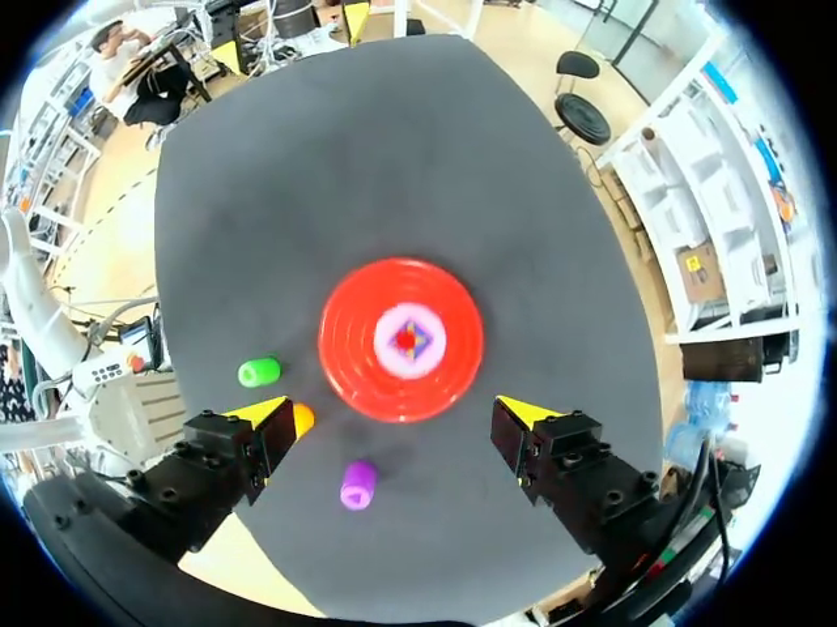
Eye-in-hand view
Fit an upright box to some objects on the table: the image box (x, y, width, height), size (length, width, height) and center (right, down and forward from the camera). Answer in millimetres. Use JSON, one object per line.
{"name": "purple cylinder", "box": [340, 460, 37, 51], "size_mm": [36, 31, 54], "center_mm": [-59, 182, 249]}
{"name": "green cylinder", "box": [238, 357, 43, 31], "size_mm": [29, 28, 54], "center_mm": [-163, 62, 254]}

